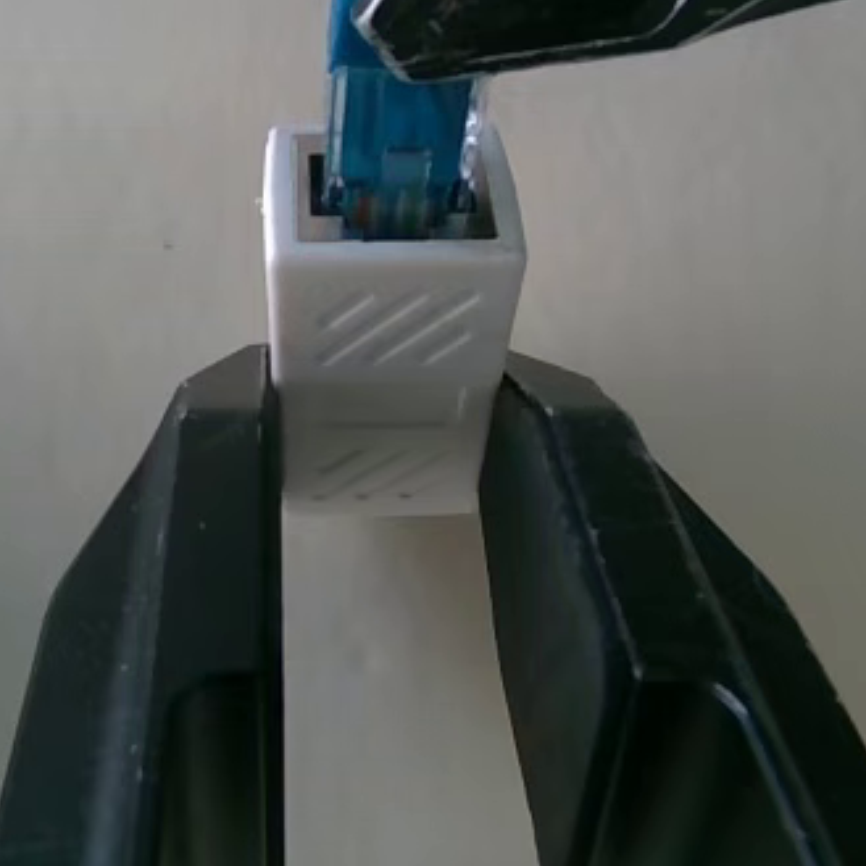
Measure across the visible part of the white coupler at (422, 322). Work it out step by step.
Actual size ≈ 2.0 cm
Endpoints: (270, 324), (513, 321)
Size in the image = √((513 − 270)² + (324 − 321)²) = 243 px
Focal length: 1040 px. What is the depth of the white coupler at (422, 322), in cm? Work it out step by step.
Depth = focal length × actual size ÷ size in the image = 1040 × 2.0 ÷ 243 = 8.6 cm
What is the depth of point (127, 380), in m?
0.121
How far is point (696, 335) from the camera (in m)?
0.115
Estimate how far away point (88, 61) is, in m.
0.138
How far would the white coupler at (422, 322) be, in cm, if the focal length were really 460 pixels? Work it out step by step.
Depth = focal length × actual size ÷ size in the image = 460 × 2.0 ÷ 243 = 3.8 cm
